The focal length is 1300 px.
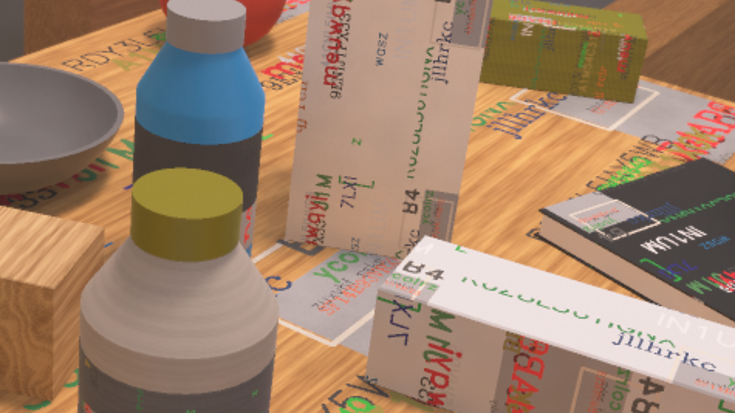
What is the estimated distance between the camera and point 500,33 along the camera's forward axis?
2.473 feet

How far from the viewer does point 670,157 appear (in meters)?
0.703

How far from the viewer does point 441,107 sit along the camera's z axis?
533 mm

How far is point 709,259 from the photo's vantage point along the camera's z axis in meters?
0.573

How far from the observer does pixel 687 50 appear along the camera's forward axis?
180.9cm

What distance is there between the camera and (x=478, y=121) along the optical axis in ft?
2.350

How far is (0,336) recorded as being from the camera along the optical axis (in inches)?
17.20

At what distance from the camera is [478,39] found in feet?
1.702
